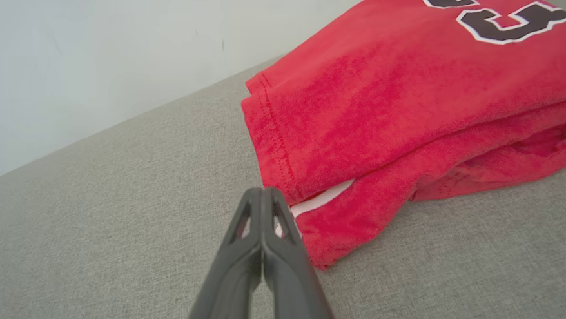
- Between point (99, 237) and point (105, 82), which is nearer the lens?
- point (99, 237)
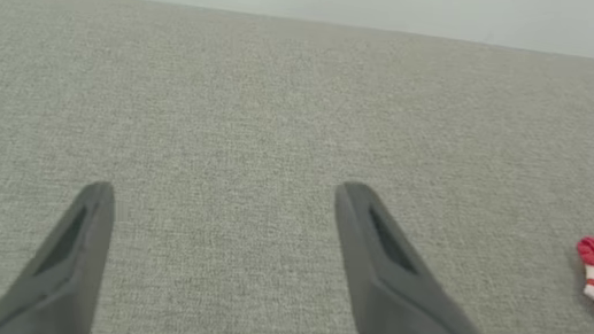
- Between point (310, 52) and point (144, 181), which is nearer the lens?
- point (144, 181)
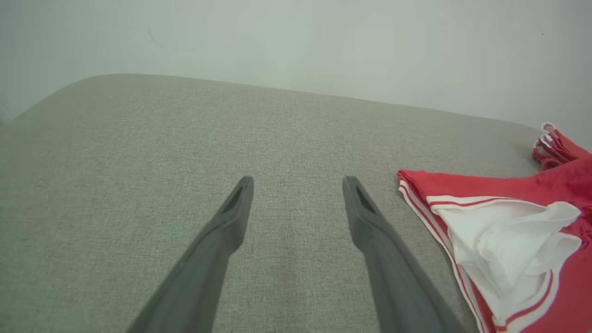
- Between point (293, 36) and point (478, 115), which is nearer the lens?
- point (293, 36)
